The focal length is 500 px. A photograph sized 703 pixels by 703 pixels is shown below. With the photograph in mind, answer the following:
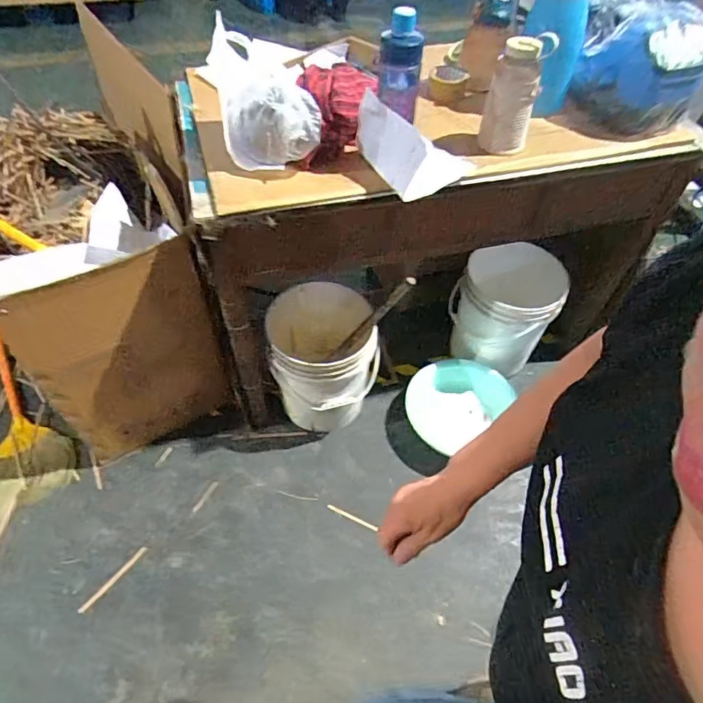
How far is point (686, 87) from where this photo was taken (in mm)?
1205

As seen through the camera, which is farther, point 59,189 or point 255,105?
point 59,189

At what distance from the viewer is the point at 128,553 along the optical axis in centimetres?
137.1

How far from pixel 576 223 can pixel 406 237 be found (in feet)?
1.79

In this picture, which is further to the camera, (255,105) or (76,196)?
(76,196)

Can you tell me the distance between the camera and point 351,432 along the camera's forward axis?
1634mm

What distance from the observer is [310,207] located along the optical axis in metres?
1.04

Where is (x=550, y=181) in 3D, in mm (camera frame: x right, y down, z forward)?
(485, -415, 1226)

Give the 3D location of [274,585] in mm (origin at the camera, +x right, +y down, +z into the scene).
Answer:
(-205, 623, 1342)

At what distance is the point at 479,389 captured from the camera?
5.669 feet

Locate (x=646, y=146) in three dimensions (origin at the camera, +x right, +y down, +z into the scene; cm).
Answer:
(75.4, -52.4, 128.7)

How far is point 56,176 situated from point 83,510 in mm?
917

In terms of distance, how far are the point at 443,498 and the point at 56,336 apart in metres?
0.96

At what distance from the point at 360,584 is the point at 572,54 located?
152.6 cm

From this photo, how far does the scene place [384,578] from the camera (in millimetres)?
1369

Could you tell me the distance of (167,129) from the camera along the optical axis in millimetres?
1308

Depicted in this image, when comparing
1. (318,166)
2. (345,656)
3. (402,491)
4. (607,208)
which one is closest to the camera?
(402,491)

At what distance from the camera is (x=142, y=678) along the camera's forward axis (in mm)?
1195

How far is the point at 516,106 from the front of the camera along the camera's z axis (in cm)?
116.9

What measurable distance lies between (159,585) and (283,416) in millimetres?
604

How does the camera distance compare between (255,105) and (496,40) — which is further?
(496,40)

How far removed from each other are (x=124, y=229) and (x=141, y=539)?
854 mm

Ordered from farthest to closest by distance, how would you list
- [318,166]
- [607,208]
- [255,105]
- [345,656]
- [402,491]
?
1. [607,208]
2. [345,656]
3. [318,166]
4. [255,105]
5. [402,491]
